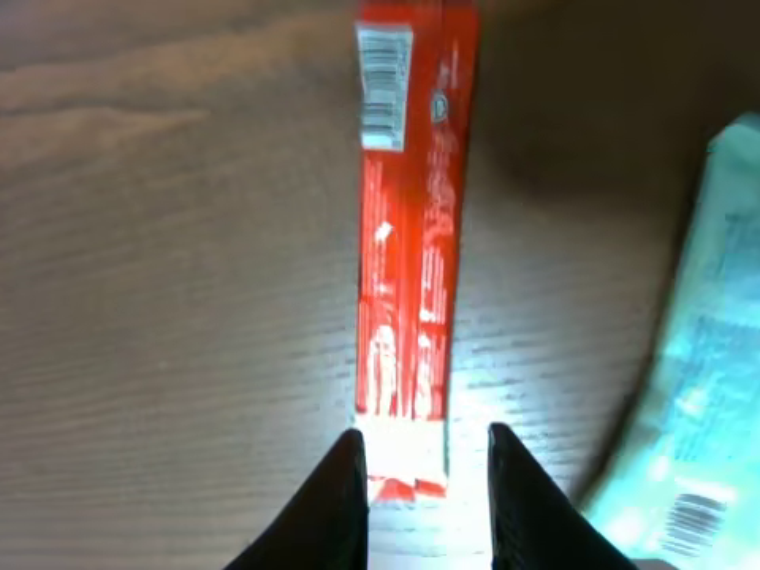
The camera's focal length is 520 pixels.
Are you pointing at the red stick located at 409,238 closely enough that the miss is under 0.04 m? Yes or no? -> yes
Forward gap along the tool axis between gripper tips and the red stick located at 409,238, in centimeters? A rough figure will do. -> 7
